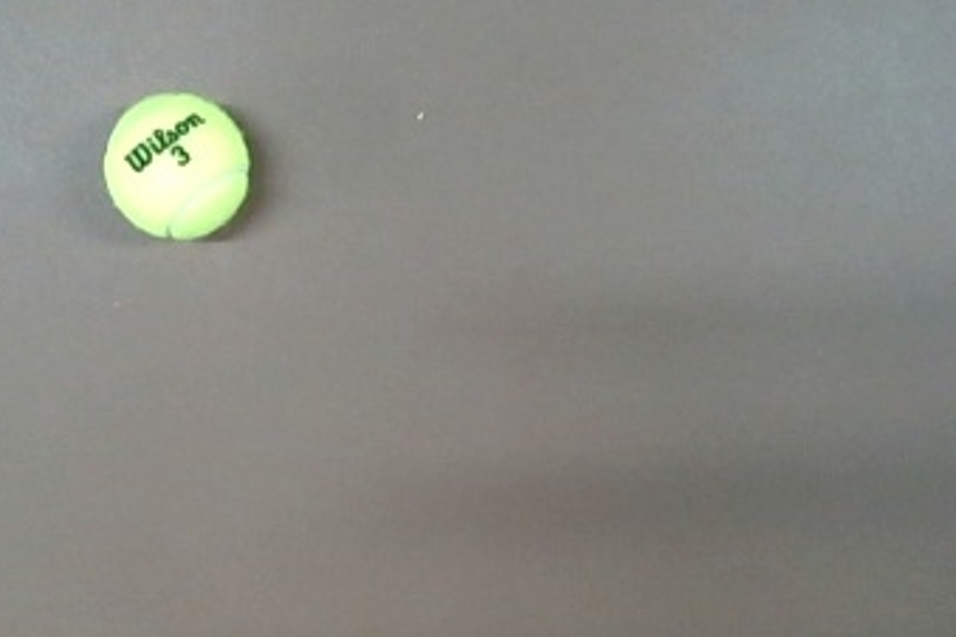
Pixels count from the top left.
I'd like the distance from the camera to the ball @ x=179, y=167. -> Roughly 49.6cm.
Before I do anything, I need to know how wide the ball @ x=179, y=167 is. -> 6.9cm wide.
